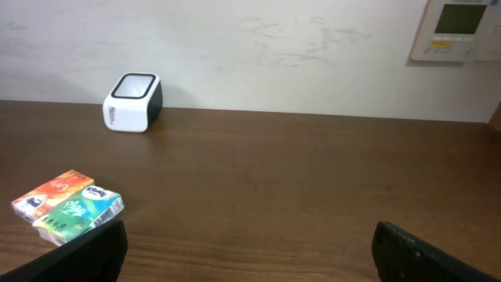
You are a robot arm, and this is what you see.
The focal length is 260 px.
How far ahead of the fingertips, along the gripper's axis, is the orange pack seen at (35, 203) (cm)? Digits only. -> 16.4
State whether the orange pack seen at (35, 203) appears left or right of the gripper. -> left
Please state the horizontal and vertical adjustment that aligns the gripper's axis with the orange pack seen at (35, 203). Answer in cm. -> left: 25.1, down: 11.9
